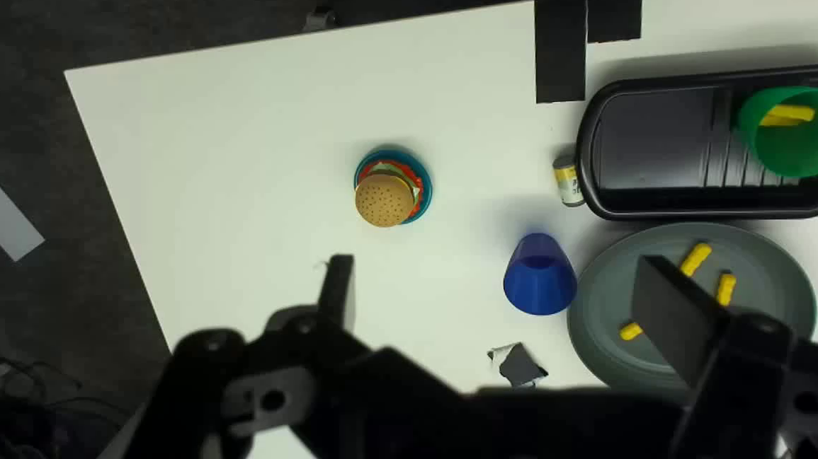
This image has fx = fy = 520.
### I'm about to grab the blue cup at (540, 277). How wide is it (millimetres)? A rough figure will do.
I'd estimate 79 mm.

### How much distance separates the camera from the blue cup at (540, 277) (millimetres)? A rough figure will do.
Maybe 566 mm.

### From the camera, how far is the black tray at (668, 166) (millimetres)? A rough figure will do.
The depth is 560 mm.

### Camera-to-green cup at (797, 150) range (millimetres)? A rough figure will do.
It's 482 mm away.

